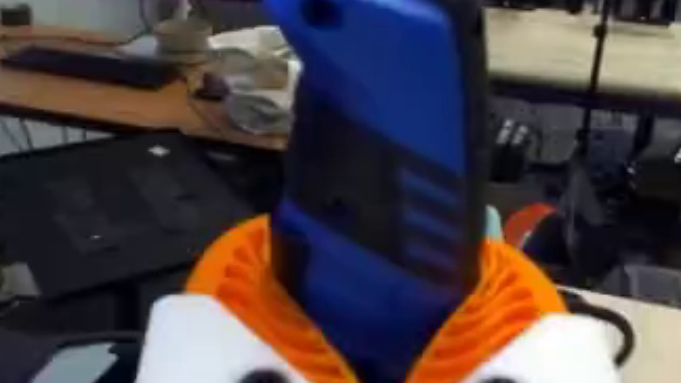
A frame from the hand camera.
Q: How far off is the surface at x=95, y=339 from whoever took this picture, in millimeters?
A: 422 mm.
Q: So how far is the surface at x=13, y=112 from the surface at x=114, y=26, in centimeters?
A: ~135.0 cm
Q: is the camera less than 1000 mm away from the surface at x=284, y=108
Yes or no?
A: no
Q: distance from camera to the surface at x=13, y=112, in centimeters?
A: The camera is 157.8 cm from the surface at x=13, y=112.
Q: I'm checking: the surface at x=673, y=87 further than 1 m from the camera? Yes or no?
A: yes
